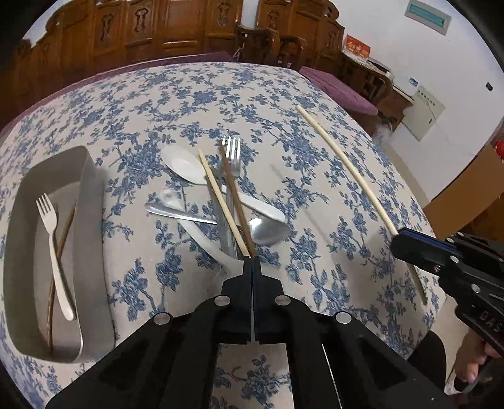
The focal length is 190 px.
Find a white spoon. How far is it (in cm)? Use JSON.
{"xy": [179, 159], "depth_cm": 20.9}
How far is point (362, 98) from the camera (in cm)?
86.3
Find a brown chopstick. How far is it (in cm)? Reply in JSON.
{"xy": [231, 185], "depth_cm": 20.1}
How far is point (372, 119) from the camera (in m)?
0.894
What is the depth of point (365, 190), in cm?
11.8
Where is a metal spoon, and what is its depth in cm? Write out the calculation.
Pixel: (266, 232)
Endpoints: (250, 235), (287, 224)
Span in pixels = sqrt((287 - 250)^2 + (235 - 224)^2) = 39 px
Real span: about 4.0 cm
Depth = focal length * real span / span in pixels = 190 * 4.0 / 39 = 19.5 cm
